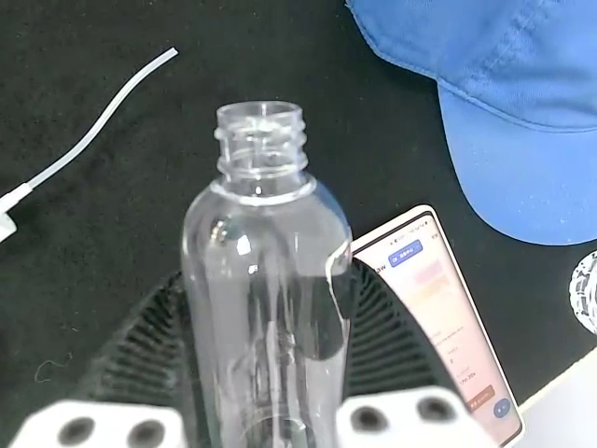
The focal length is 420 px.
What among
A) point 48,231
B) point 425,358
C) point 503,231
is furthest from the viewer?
point 503,231

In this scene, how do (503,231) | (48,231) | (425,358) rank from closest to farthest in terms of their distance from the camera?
(425,358) < (48,231) < (503,231)

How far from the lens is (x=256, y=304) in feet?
0.364

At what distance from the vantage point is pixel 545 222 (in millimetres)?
272

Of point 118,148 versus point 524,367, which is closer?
point 118,148

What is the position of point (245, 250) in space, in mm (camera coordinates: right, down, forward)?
(-12, 8, 110)

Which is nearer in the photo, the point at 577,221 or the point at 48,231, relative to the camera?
the point at 48,231

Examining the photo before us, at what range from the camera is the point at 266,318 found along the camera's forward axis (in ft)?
0.368

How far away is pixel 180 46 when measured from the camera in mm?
218

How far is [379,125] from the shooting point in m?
0.248

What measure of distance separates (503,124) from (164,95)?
19.1cm

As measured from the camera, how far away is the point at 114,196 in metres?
0.205

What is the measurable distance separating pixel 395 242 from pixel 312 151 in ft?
0.234

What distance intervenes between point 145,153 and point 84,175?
30 mm

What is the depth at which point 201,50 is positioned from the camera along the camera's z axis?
22.1cm

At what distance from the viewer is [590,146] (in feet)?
0.830

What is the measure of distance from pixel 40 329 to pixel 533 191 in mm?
281

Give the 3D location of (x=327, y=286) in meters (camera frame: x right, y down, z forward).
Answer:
(0.010, 0.018, 0.116)

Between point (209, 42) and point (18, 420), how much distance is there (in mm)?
203

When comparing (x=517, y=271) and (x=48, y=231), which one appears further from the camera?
(x=517, y=271)

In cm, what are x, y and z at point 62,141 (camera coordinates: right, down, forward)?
(-10.8, -3.6, 20.0)

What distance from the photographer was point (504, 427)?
0.265 meters

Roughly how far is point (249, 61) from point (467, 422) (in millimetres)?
201
